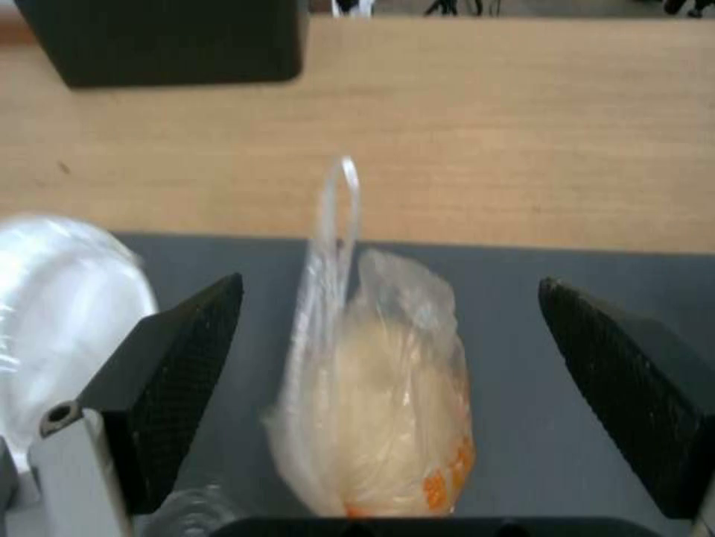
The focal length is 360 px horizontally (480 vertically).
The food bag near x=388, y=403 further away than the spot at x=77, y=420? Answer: yes
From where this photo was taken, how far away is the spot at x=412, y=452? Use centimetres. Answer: 12.4 centimetres
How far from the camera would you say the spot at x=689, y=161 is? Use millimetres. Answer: 262 millimetres
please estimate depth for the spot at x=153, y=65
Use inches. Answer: 12.0 inches
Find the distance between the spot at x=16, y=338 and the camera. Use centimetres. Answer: 12.0 centimetres
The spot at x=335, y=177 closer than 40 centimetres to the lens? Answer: yes
